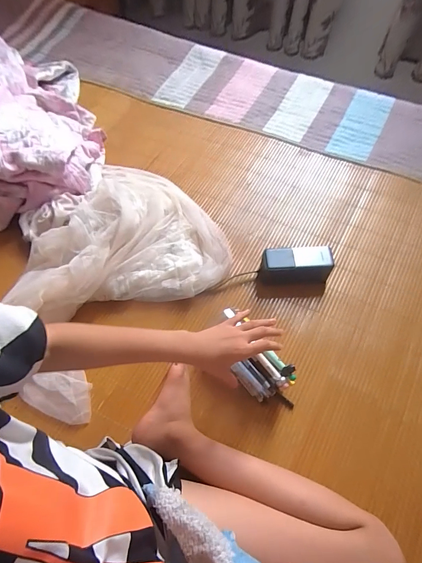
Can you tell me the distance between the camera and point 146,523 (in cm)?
26.2

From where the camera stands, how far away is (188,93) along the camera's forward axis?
1183mm

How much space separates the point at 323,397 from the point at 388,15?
4.748 ft

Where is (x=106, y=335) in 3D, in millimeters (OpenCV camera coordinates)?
(-123, 70, 371)

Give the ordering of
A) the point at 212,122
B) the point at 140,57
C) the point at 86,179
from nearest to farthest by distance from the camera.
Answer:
1. the point at 86,179
2. the point at 212,122
3. the point at 140,57

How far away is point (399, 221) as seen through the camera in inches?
30.82

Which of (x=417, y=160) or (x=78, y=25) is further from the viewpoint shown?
(x=78, y=25)

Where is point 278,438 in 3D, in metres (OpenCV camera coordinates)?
(0.110, 0.262, 0.486)

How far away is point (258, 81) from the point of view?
113.3 cm

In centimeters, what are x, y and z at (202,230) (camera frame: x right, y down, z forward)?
(-2.0, -8.5, 72.2)

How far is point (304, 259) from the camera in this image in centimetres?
65.7

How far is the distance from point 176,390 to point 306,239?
18.25 inches

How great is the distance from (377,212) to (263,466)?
0.63 m

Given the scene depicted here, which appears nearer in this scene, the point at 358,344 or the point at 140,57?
the point at 358,344

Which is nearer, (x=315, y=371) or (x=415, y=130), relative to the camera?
(x=315, y=371)

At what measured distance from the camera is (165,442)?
0.44 m

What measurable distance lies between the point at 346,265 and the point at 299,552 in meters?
0.54

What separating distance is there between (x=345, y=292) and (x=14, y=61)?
44.91 inches

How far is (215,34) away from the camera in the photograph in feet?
6.49

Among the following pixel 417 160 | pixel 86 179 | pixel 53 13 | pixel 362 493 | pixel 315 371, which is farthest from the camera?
pixel 53 13

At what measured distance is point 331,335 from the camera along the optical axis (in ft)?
1.98

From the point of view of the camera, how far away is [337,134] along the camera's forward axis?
0.98 m

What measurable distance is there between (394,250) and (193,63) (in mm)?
896
